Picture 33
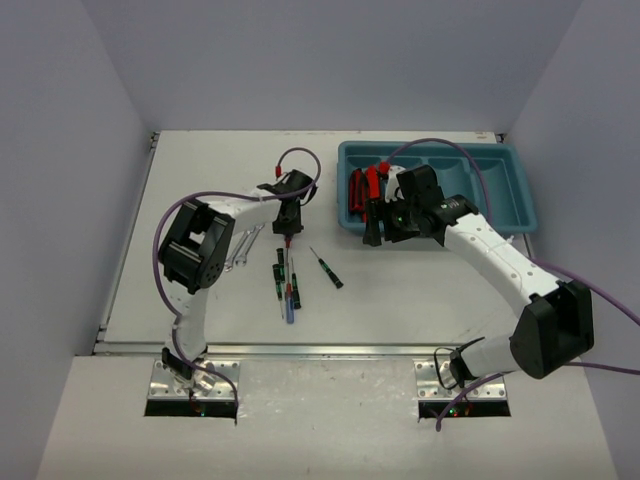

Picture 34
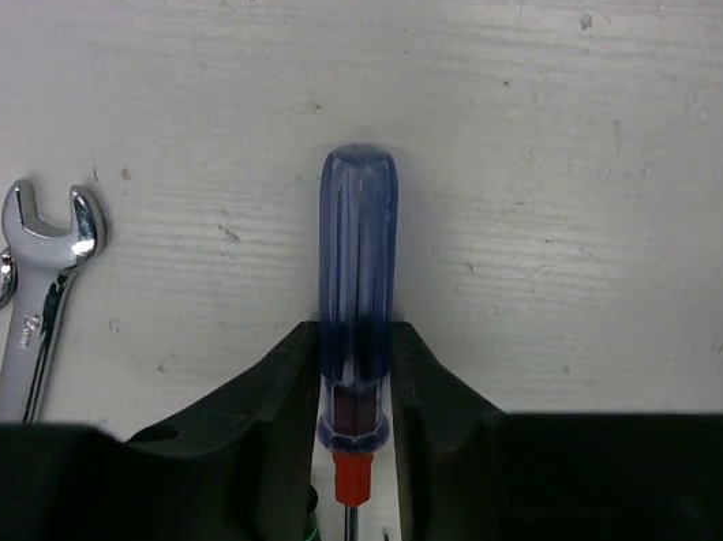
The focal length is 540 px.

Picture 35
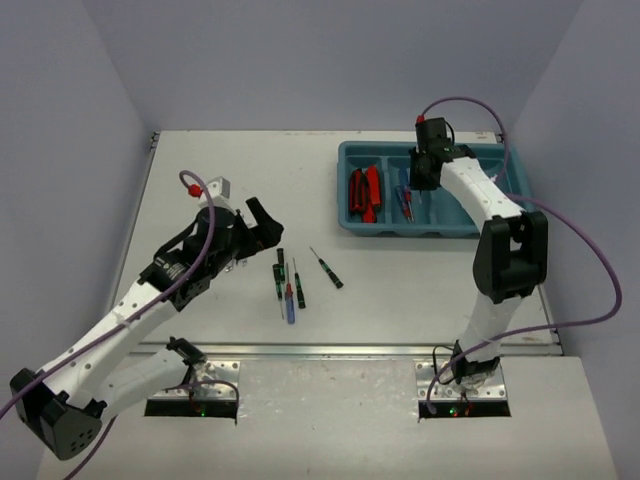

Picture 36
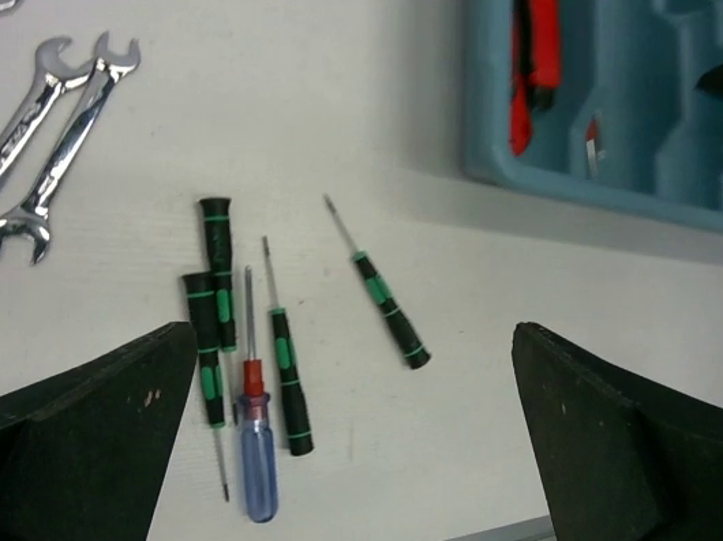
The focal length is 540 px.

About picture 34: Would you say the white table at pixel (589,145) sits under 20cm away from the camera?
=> Yep
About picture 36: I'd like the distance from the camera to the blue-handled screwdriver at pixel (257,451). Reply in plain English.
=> The blue-handled screwdriver at pixel (257,451) appears at a camera distance of 33.6cm.
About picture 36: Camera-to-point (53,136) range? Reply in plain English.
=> Relative to the camera, point (53,136) sits at a depth of 30.6cm.
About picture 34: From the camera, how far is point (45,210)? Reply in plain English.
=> In camera coordinates, point (45,210) has a depth of 14.2cm.
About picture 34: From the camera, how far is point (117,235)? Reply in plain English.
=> The camera is separated from point (117,235) by 14.4cm.
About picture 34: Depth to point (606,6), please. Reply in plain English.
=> From where the picture was taken, point (606,6) is about 11.7cm away.
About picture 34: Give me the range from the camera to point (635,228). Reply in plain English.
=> The depth at point (635,228) is 13.5cm.
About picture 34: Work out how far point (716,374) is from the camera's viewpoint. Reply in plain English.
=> Relative to the camera, point (716,374) sits at a depth of 14.9cm.
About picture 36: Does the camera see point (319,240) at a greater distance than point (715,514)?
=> Yep
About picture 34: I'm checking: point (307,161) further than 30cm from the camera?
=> Nope
